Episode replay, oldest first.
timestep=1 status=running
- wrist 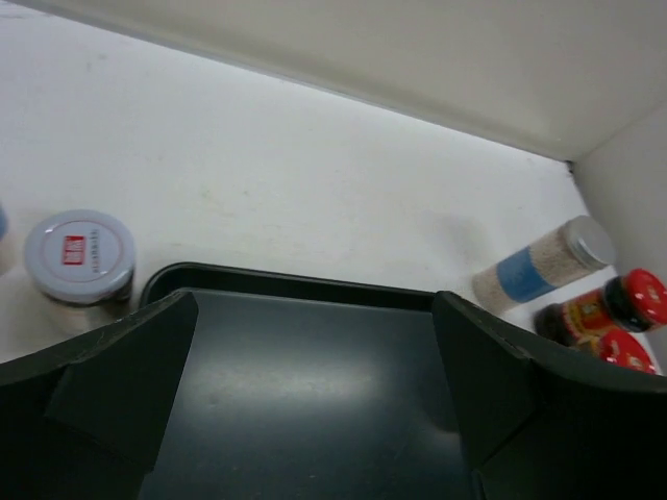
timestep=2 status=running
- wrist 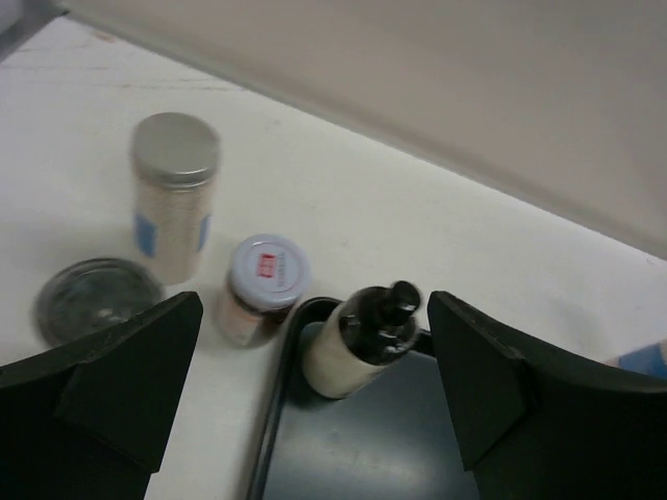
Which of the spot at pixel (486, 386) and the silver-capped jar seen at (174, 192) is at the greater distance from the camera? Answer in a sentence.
In terms of distance to the camera, between the spot at pixel (486, 386) and the silver-capped jar seen at (174, 192) the larger belongs to the silver-capped jar seen at (174, 192).

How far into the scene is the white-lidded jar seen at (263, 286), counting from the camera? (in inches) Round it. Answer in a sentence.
As far as I can tell, the white-lidded jar seen at (263, 286) is 12 inches from the camera.

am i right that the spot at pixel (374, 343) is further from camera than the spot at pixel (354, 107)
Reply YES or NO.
NO

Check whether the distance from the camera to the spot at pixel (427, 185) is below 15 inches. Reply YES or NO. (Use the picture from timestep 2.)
NO

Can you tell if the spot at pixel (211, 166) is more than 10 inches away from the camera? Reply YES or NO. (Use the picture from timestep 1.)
YES

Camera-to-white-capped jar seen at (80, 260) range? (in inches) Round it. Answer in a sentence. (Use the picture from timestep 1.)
The distance between the lens and the white-capped jar seen at (80, 260) is 10 inches.

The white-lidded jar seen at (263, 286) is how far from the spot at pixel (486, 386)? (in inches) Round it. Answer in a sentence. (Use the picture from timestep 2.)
The estimated distance from the white-lidded jar seen at (263, 286) to the spot at pixel (486, 386) is 9 inches.

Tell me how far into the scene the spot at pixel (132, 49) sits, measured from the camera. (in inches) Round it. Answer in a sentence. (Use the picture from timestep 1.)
The spot at pixel (132, 49) is at a depth of 18 inches.

